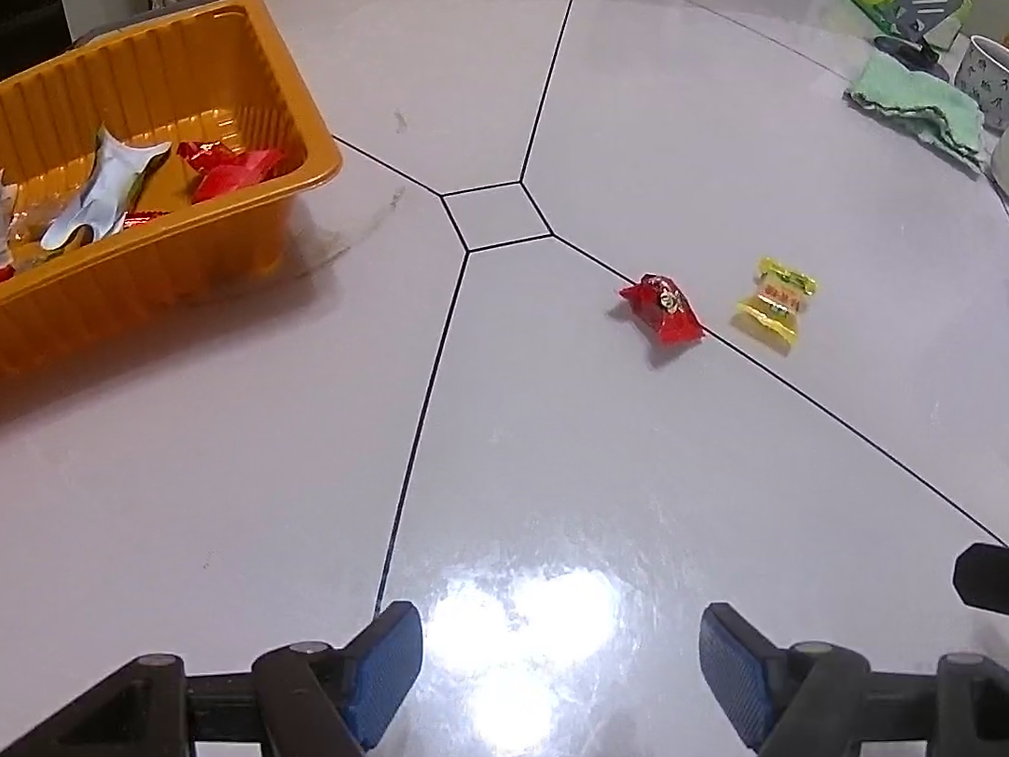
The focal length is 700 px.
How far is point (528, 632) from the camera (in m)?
0.238
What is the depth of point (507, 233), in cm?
33.8
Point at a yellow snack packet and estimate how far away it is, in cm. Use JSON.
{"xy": [784, 292], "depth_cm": 32.6}
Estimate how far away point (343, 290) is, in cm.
30.4
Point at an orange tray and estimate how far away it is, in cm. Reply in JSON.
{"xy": [209, 73], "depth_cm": 34.1}
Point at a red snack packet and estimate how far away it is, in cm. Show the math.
Location: (660, 304)
Endpoints: (641, 280), (689, 343)
Span in pixels = sqrt((689 - 641)^2 + (343 - 280)^2) = 79 px
Actual span ≈ 3.5 cm
Distance = focal length * actual span / span in pixels = 700 * 3.5 / 79 = 31.0 cm
